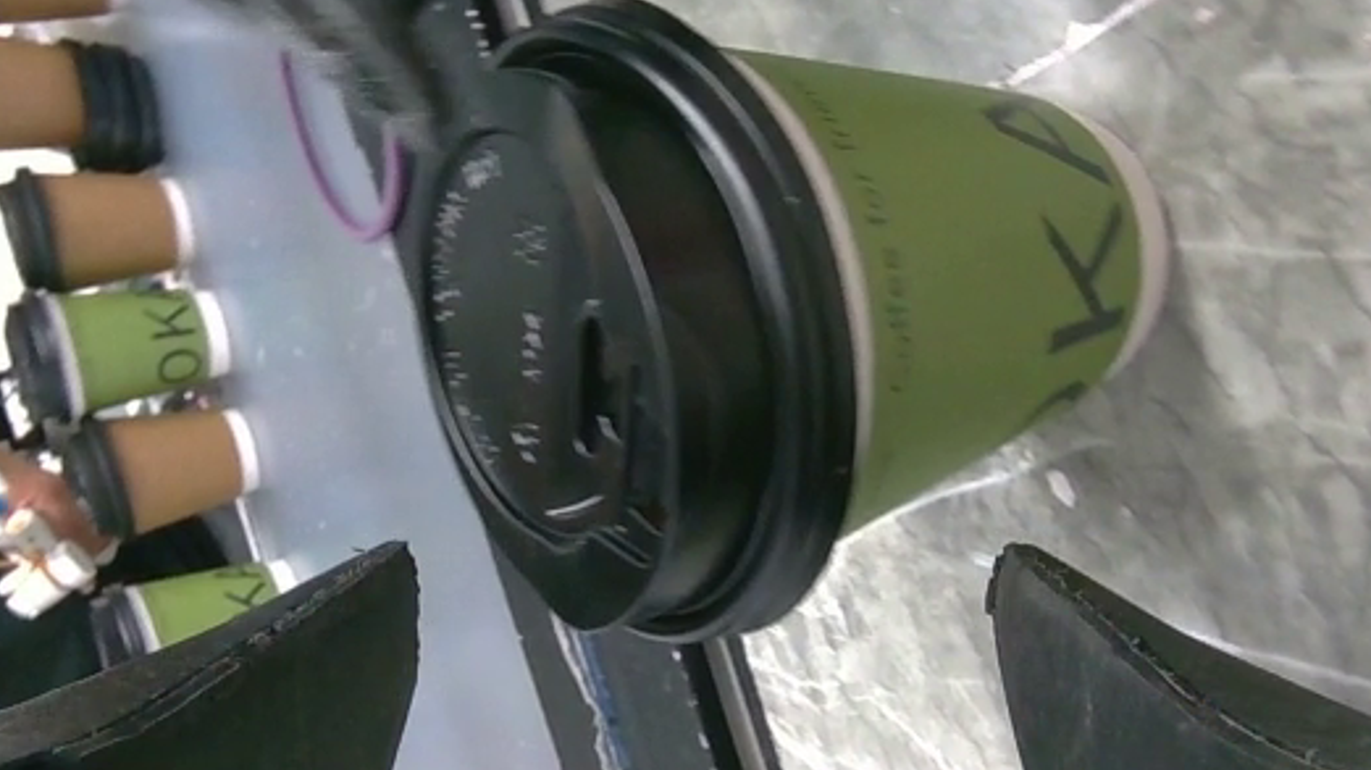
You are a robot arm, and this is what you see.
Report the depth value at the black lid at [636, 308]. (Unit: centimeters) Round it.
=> Approx. 12 centimeters
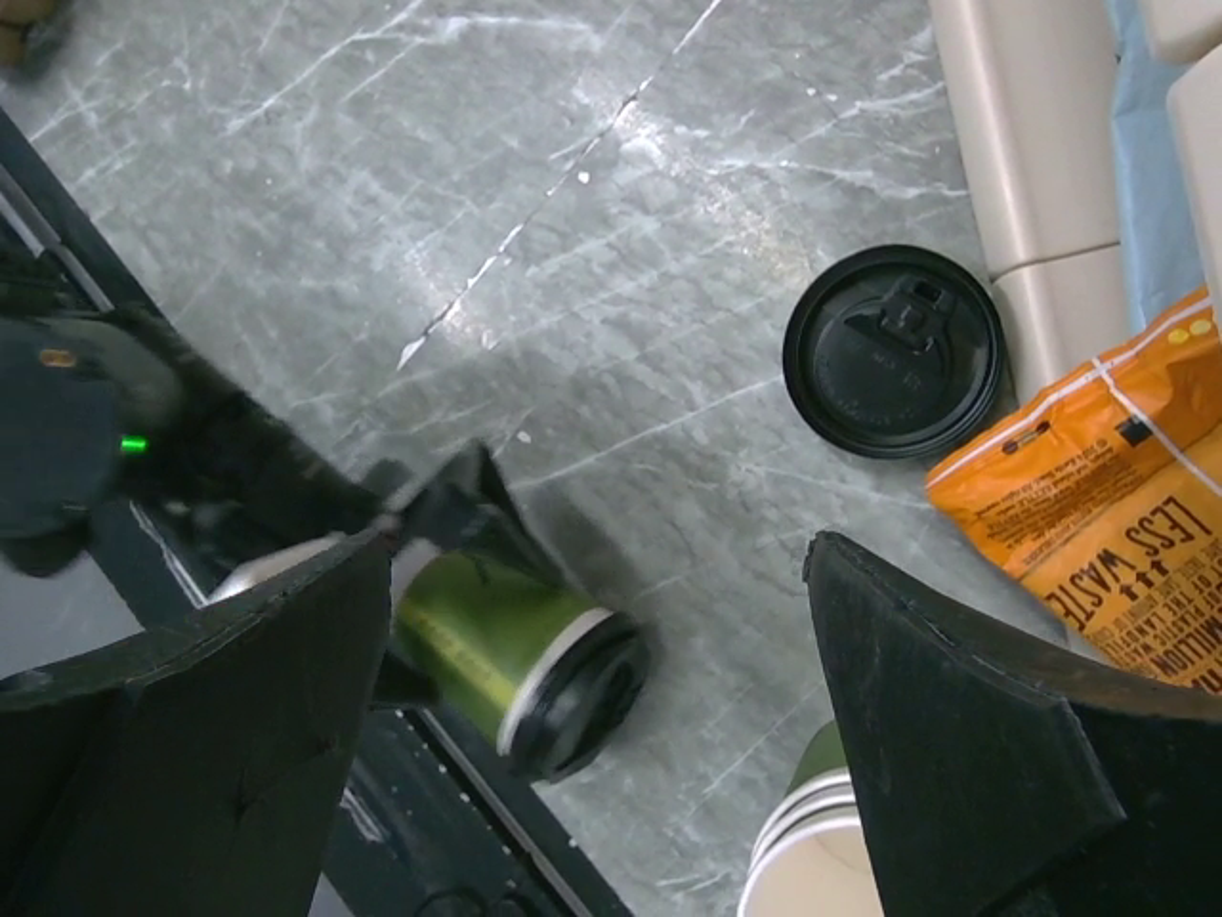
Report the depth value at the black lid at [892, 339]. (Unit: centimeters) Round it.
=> Approx. 34 centimeters
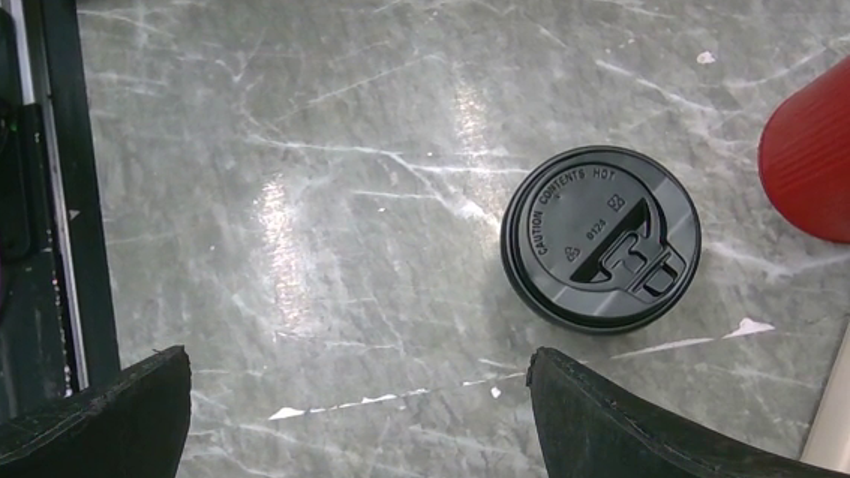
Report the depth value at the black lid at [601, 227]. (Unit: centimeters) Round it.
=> Approx. 27 centimeters
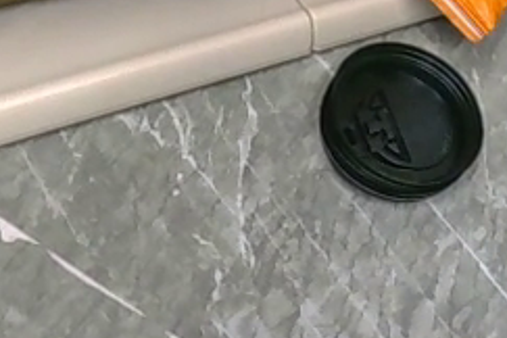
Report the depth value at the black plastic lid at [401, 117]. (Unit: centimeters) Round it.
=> Approx. 47 centimeters
